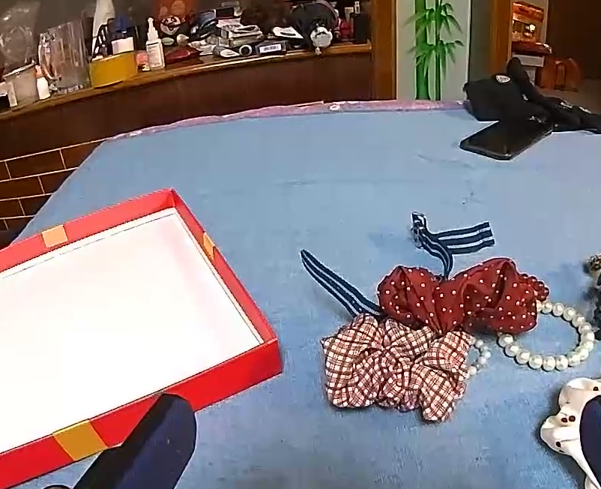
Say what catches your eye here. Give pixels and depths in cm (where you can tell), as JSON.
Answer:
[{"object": "cluttered counter", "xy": [153, 64], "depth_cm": 88.7}, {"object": "red dotted scrunchie", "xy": [461, 292], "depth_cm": 24.2}, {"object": "plaid scrunchie", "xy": [393, 371], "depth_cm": 23.7}, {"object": "striped hair band", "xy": [453, 240]}, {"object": "black phone", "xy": [506, 136], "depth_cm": 59.1}, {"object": "pearl bracelet", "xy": [551, 341]}]

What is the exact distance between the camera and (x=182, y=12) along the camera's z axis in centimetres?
96.4

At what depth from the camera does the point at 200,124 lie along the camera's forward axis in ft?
2.495

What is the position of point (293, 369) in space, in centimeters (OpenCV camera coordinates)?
(-0.6, 8.0, 29.1)

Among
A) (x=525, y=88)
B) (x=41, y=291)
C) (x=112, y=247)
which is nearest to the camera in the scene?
(x=41, y=291)

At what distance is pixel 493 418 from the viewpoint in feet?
0.766

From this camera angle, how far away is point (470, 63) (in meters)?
0.998

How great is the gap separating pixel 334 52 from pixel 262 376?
0.746 metres

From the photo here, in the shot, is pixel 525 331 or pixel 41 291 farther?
pixel 41 291

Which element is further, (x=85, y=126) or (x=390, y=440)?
(x=85, y=126)

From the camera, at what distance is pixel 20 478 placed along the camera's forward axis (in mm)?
217

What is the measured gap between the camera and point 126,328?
0.330 metres

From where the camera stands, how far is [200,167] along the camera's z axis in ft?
1.958

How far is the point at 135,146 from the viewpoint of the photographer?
716mm

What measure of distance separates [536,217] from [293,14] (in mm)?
708

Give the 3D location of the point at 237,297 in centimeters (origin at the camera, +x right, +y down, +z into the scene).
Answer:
(-4.8, 3.9, 34.0)

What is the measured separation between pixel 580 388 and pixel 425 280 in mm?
111

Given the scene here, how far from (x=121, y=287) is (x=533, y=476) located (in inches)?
13.29
